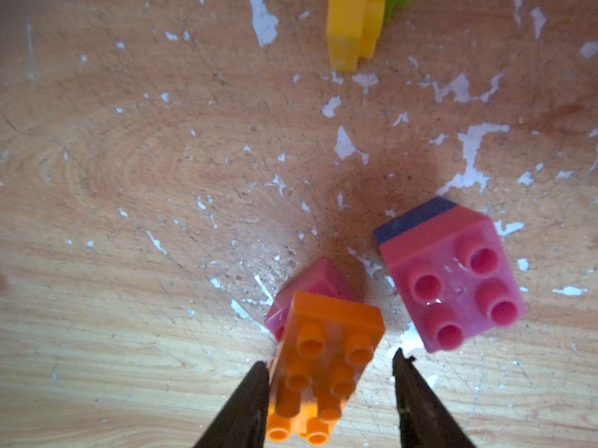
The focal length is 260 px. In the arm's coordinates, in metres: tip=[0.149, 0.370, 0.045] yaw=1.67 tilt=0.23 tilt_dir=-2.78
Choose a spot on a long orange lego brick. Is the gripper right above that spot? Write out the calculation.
Long orange lego brick: at (321, 362)
Going straight down, the gripper lands at: (334, 375)
Error right in the picture ≈ -0.004 m
Error up in the picture ≈ 0.011 m
Picture right, in the arm's axes = (cos(yaw), sin(yaw)) = (cos(1.67), sin(1.67)) = (-0.099, 0.995)
Picture up, in the arm's axes = (-sin(yaw), cos(yaw)) = (-0.995, -0.099)
Move = error right · picture right + error up · picture up = -0.004 · (-0.099, 0.995) + 0.011 · (-0.995, -0.099) = (-0.011, -0.005) m
Target = tip + move = (0.149, 0.370) + (-0.011, -0.005) = (0.138, 0.365) m
Length of the move = √((-0.011)² + (-0.005)²) = 0.012 m
Lined up (within 0.02 m)? 0.012 < 0.02, so yes
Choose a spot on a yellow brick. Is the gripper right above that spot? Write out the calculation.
Yellow brick: at (352, 35)
Going straight down, the gripper lands at: (334, 375)
Error right in the picture ≈ 0.004 m
Error up in the picture ≈ 0.102 m
Picture right, in the arm's axes = (cos(yaw), sin(yaw)) = (cos(1.67), sin(1.67)) = (-0.099, 0.995)
Picture up, in the arm's axes = (-sin(yaw), cos(yaw)) = (-0.995, -0.099)
Move = error right · picture right + error up · picture up = 0.004 · (-0.099, 0.995) + 0.102 · (-0.995, -0.099) = (-0.102, -0.006) m
Target = tip + move = (0.149, 0.370) + (-0.102, -0.006) = (0.047, 0.364) m
Length of the move = √((-0.102)² + (-0.006)²) = 0.102 m
Lined up (within 0.02 m)? 0.102 ≥ 0.02, so no
